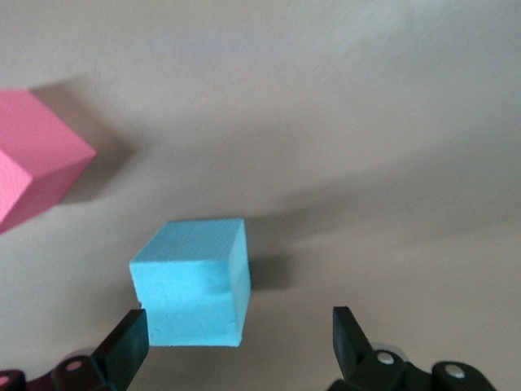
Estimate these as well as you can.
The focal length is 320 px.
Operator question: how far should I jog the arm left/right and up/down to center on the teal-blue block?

1.1 in left and 0.7 in up should do it.

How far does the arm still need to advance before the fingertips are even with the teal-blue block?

0.3 in.

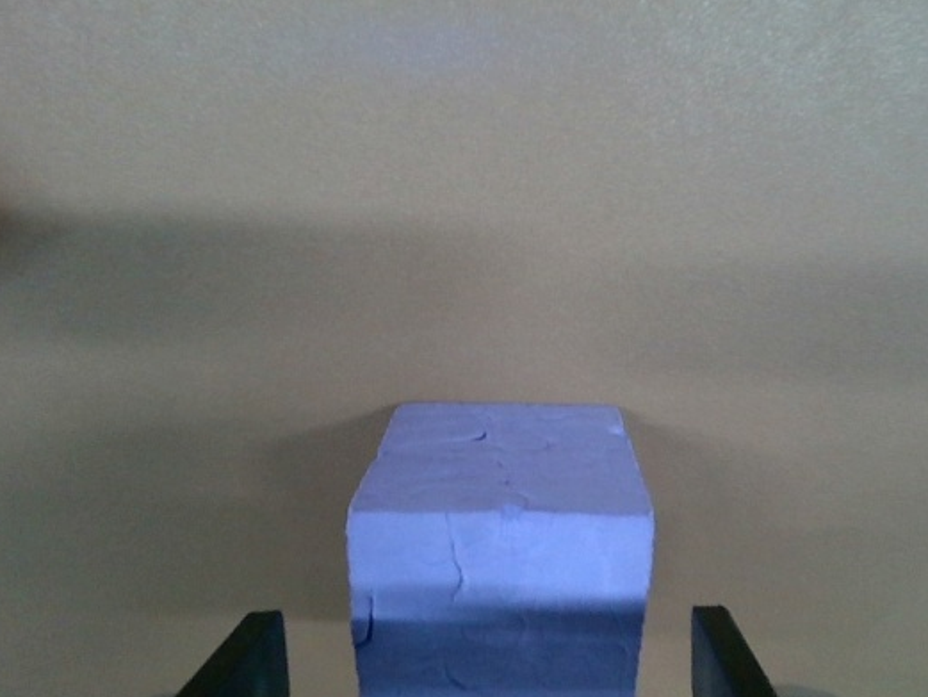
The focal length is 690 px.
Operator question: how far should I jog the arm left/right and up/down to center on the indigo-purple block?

0.2 in right and 1.4 in up should do it.

